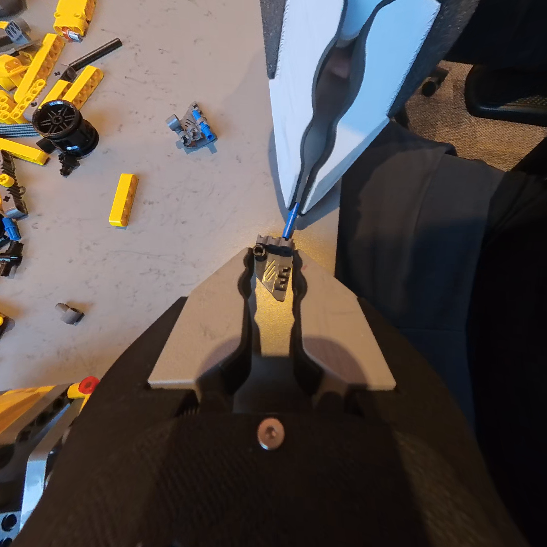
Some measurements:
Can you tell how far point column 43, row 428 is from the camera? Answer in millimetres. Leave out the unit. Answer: 102
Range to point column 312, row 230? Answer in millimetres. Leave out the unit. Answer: 160
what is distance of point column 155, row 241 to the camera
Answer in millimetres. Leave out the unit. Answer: 158
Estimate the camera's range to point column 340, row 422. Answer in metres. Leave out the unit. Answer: 0.052
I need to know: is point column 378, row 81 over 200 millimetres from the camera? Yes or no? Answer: no
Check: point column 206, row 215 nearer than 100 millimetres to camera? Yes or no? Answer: no
